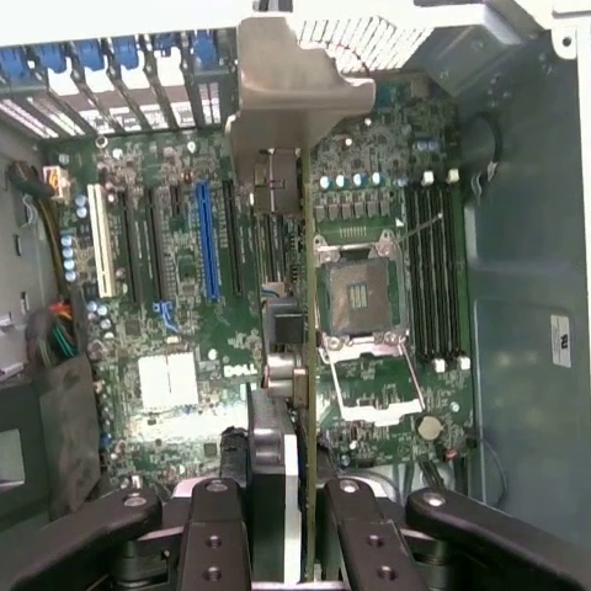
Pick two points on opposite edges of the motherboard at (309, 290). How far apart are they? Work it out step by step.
True size ≈ 30.7 cm
Edge pixels: (89, 332), (464, 261)
Apparent size = sqrt((464 - 89)^2 + (332 - 261)^2) = 382 px
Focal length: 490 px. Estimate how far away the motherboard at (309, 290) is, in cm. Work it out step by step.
Distance = focal length * true size / apparent size = 490 * 30.7 / 382 = 39.4 cm
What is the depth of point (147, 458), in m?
0.395
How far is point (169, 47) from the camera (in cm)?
26.5
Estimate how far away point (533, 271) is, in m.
0.303
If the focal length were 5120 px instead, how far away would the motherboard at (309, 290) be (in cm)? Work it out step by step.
Distance = focal length * true size / apparent size = 5120 * 30.7 / 382 = 411.5 cm
